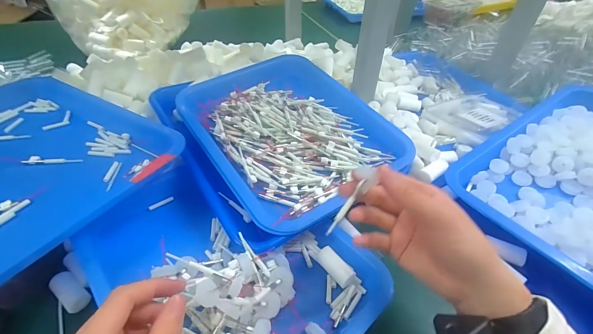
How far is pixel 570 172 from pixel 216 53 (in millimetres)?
589

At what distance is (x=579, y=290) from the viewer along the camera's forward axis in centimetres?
28.3

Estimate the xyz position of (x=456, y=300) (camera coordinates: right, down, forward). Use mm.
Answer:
(119, 99, 223)

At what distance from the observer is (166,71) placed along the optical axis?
50.6cm

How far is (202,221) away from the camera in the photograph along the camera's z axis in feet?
1.29

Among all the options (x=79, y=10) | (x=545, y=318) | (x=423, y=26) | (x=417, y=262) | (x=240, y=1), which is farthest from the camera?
(x=240, y=1)

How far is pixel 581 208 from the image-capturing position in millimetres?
340

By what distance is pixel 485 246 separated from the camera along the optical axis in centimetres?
21.2

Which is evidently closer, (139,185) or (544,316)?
(544,316)

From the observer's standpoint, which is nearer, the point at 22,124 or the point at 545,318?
the point at 545,318

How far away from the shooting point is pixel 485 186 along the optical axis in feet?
1.24

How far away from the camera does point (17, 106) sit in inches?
17.21

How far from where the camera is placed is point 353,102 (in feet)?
1.44

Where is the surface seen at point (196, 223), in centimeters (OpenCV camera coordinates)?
(-13.0, 7.3, 38.9)

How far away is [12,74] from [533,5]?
3.142 ft

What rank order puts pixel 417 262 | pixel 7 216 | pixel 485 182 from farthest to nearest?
pixel 485 182
pixel 7 216
pixel 417 262

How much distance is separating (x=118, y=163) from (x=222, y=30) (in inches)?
68.51

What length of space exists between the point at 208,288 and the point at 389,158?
0.26 meters

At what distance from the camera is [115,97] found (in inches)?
18.32

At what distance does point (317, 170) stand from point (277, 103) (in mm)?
111

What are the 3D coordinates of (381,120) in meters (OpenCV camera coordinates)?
(0.117, -0.064, 0.409)

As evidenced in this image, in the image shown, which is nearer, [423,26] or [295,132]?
[295,132]

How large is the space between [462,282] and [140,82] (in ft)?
1.69
